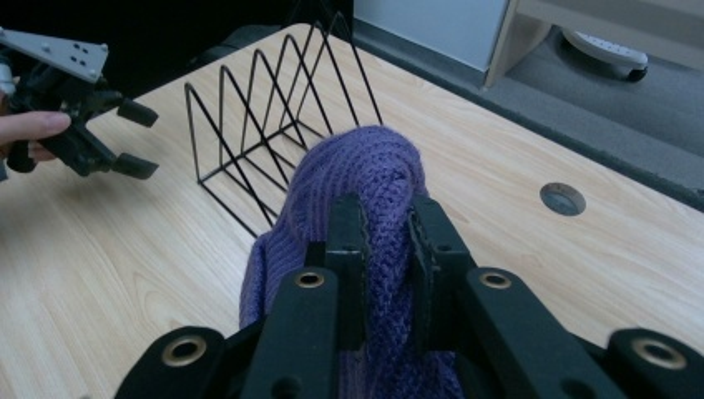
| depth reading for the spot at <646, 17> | 106.5 centimetres |
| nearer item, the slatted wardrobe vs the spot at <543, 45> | not visible |
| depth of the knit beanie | 11.8 centimetres |
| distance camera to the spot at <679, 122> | 137.7 centimetres |
